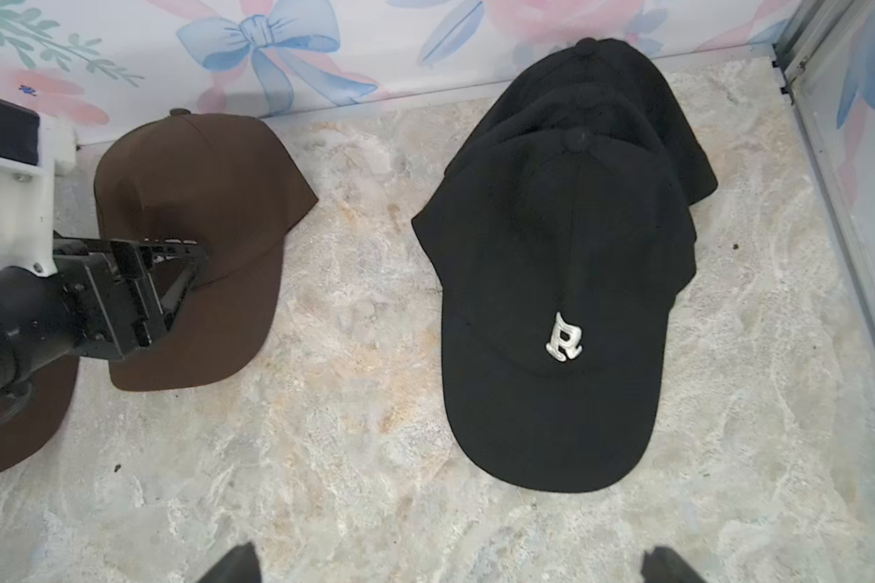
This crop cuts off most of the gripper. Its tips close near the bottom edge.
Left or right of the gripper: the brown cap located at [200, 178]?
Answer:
left
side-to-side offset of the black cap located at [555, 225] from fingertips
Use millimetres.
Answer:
right: 58
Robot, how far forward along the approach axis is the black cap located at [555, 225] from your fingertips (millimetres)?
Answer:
222
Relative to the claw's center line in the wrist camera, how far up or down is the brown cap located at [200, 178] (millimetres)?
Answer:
up: 5
